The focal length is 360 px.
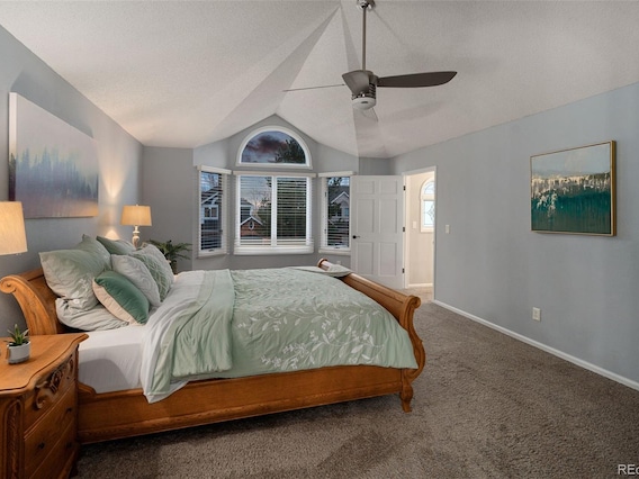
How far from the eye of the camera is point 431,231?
6664mm

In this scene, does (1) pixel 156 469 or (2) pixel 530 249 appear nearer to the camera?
(1) pixel 156 469

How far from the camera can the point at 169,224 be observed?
563 centimetres

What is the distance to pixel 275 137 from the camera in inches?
258

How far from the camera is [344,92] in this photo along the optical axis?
14.7 feet

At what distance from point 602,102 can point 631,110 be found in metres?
0.27

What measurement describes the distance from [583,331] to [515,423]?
1.45m

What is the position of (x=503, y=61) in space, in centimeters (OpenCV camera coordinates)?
(159, -154, 309)

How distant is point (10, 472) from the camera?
128cm

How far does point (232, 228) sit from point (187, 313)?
14.2 feet

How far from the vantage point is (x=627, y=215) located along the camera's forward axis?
2.79 meters

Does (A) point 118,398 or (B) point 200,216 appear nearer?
(A) point 118,398

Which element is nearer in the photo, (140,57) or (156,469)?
(156,469)

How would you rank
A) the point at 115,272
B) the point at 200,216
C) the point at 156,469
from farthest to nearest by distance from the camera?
the point at 200,216 > the point at 115,272 > the point at 156,469

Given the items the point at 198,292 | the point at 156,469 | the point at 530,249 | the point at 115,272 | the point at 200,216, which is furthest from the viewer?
the point at 200,216

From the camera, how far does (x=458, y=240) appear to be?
484 centimetres

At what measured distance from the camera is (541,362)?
3203mm

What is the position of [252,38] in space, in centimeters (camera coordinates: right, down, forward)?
(-57, -172, 313)

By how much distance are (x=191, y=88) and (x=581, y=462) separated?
4209mm

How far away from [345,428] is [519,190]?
306cm

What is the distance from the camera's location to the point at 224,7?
8.55 ft

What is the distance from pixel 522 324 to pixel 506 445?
2063 millimetres

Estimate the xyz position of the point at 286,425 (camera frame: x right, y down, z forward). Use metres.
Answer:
(-0.21, 1.17, 2.28)
